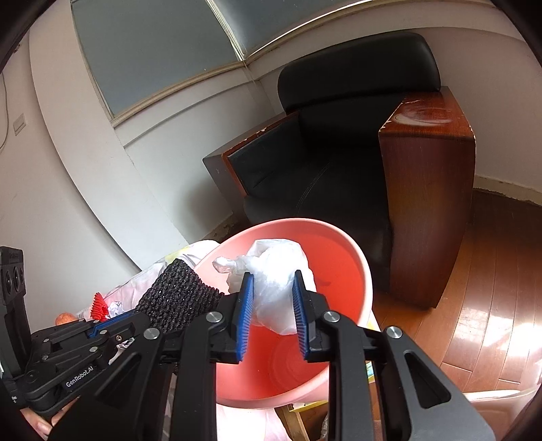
the spot at pixel column 191, row 298 camera distance:
177 mm
pixel of the crumpled white plastic bag:
column 277, row 282
pink plastic bin position in the image:
column 355, row 258
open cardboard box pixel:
No open cardboard box in view
